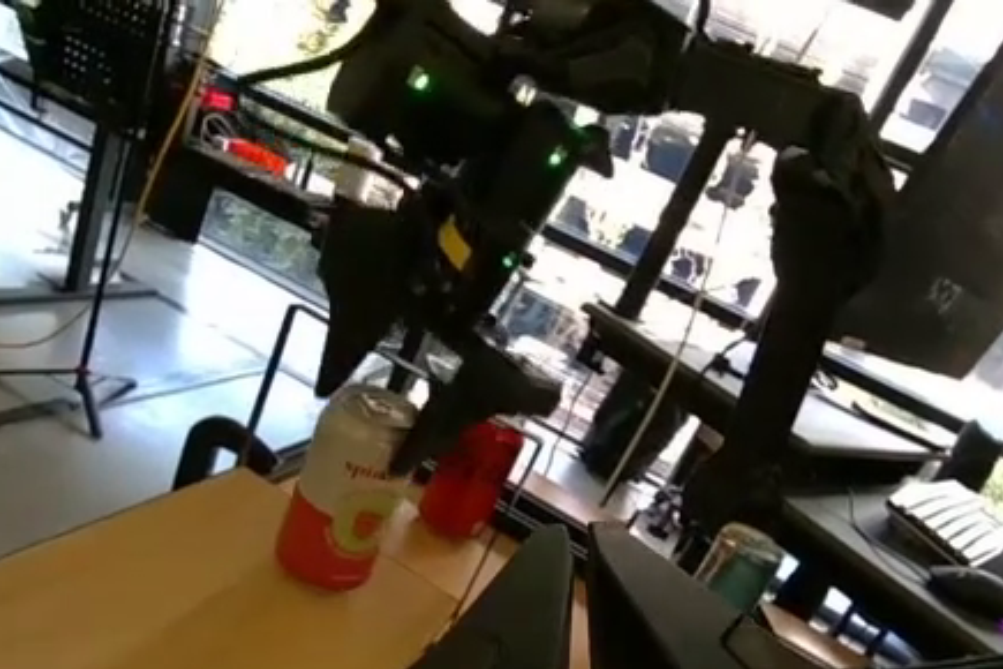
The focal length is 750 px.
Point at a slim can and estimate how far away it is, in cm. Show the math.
Position in the image: (743, 557)
Opposite edges: (711, 548), (769, 582)
Apparent span = sqrt((769 - 711)^2 + (582 - 548)^2) = 67 px
True span ≈ 5.3 cm
Distance from the camera = focal length * true span / apparent span = 750 * 5.3 / 67 = 59.3 cm
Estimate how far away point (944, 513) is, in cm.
105.6
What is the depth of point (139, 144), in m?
2.22
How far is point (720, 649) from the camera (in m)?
0.07
